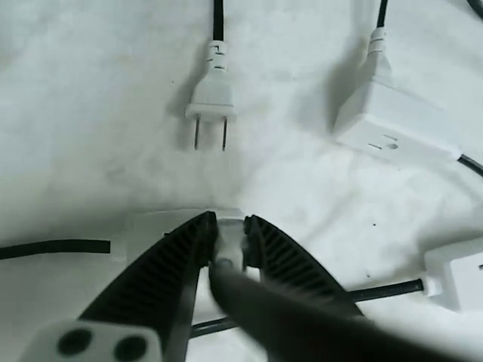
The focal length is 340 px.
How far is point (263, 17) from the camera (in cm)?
17.7
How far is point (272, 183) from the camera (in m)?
0.169
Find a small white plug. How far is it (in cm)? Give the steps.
Pixel: (212, 99)
Edges: (192, 95), (232, 95)
Size in the image = 232 − 192 = 40 px
Physical size ≈ 1.8 cm
Depth = focal length × physical size ÷ size in the image = 340 × 1.8 ÷ 40 = 15.3 cm
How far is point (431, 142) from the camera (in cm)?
15.0
